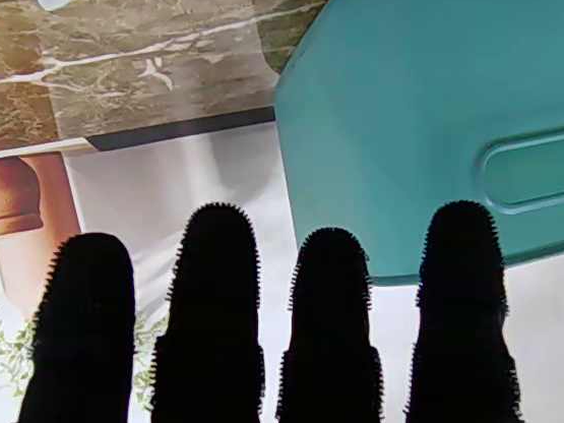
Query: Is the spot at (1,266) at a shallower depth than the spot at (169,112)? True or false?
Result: false
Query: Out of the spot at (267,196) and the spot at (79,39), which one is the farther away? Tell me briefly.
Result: The spot at (267,196) is further away.
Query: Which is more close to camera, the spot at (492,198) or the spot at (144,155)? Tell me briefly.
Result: The nearer one is the spot at (492,198).
